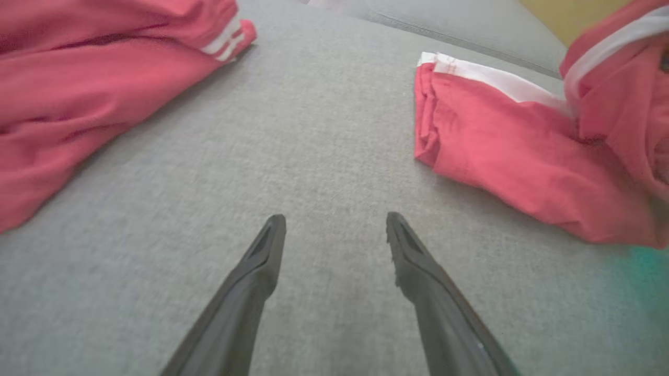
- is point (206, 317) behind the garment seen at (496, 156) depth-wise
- no
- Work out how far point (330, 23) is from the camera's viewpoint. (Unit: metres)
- 0.29m
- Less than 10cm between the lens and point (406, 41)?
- no
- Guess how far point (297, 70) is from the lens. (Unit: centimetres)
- 21cm
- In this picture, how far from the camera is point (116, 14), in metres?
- 0.14m
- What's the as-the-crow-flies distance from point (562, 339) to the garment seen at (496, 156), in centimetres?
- 11cm
